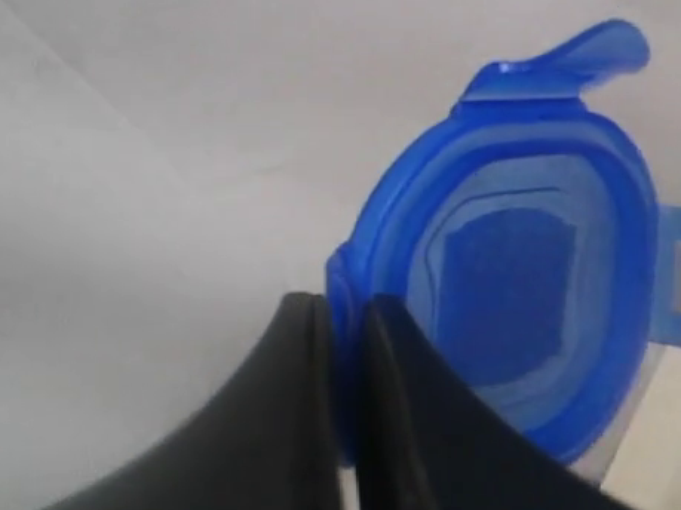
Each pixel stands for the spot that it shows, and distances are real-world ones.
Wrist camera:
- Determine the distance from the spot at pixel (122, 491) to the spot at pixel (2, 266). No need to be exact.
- 0.37 metres
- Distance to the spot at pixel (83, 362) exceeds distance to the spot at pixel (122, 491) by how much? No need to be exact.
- 0.36 metres
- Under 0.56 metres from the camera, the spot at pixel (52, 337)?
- Yes
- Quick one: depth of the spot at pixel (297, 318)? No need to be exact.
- 0.11 metres
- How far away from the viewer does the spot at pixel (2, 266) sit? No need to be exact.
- 0.40 metres
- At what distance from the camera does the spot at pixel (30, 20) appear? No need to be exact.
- 0.37 metres
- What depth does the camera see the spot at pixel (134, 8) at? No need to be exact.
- 0.38 metres
